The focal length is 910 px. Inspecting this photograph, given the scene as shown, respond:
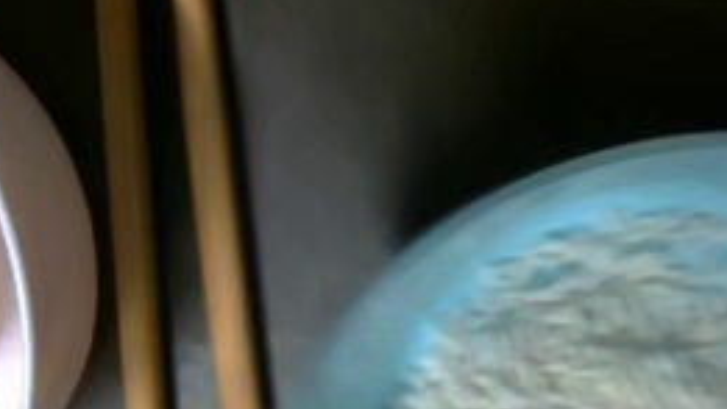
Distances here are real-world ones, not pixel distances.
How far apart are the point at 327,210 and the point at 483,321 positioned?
0.113ft

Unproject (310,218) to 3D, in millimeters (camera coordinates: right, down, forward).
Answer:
(-10, 3, 164)

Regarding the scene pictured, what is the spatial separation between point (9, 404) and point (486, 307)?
0.314ft

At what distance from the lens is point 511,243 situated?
0.518 feet

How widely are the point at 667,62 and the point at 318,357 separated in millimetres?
79

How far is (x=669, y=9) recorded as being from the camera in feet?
0.491

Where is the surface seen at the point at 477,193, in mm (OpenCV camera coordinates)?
(20, -2, 158)

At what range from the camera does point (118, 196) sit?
0.166 metres

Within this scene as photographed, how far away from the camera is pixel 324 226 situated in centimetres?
16.4

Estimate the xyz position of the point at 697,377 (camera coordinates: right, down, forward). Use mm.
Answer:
(59, 30, 157)

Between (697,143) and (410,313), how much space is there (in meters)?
0.057

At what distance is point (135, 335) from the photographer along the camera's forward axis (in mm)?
170

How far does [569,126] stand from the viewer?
0.154m

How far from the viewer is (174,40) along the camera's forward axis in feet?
0.534

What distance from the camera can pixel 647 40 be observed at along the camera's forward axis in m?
0.151

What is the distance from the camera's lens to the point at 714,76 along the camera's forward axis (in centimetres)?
15.0

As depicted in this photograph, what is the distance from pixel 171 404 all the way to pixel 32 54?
71mm

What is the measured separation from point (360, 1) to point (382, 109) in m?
0.019
